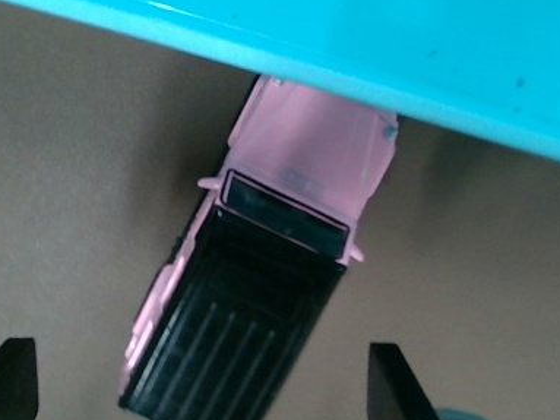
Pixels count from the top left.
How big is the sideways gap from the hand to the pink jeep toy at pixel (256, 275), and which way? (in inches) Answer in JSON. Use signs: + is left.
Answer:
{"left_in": -0.6}
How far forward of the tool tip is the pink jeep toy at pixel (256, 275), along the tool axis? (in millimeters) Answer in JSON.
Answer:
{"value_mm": 7}
